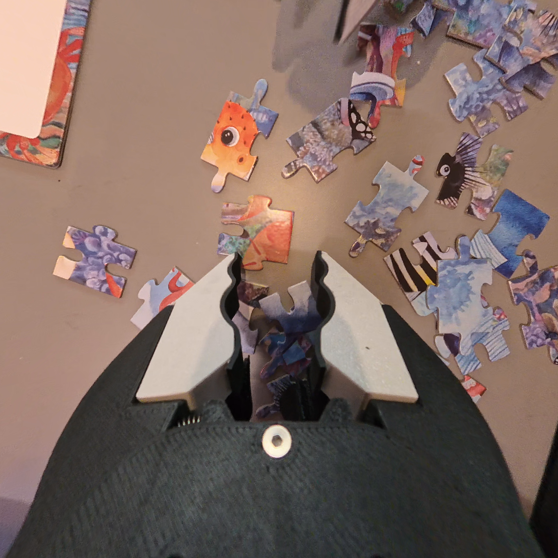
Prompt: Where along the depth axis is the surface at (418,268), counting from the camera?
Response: From the lens, the surface at (418,268) is about 15.3 cm away.

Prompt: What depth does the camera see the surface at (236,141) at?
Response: The surface at (236,141) appears at a camera distance of 15.1 cm.

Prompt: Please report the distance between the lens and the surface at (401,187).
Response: The camera is separated from the surface at (401,187) by 15.0 cm.

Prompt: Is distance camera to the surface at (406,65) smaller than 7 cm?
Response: No

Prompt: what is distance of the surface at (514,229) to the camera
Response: Seen from the camera, the surface at (514,229) lies at a depth of 15.1 cm.

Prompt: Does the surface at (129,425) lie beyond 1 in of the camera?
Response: Yes

